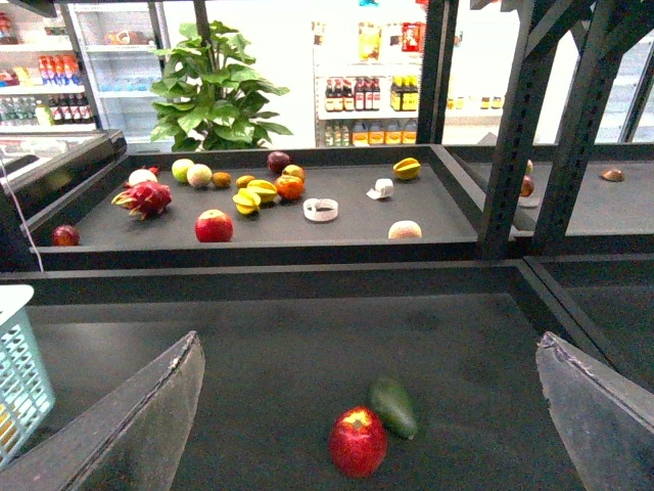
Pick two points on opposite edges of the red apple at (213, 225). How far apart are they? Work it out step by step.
Actual size ≈ 9.0 cm
Edges: (195, 225), (232, 225)
Apparent size = 232 - 195 = 37 px
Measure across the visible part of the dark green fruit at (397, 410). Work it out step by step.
Actual size ≈ 8.7 cm
Edges: (375, 382), (415, 433)
Apparent size = sqrt((415 - 375)^2 + (433 - 382)^2) = 65 px
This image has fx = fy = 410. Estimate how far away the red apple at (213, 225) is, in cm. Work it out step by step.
Depth = focal length * actual size / apparent size = 410 * 9.0 / 37 = 99.7 cm
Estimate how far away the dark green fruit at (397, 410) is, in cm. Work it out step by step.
Depth = focal length * actual size / apparent size = 410 * 8.7 / 65 = 54.9 cm
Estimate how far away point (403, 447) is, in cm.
55.1
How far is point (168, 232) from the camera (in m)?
1.102
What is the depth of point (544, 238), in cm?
85.2
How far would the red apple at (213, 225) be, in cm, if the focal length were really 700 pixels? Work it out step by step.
Depth = focal length * actual size / apparent size = 700 * 9.0 / 37 = 170.3 cm
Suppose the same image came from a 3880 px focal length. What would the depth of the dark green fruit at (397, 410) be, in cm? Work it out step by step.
Depth = focal length * actual size / apparent size = 3880 * 8.7 / 65 = 519.3 cm
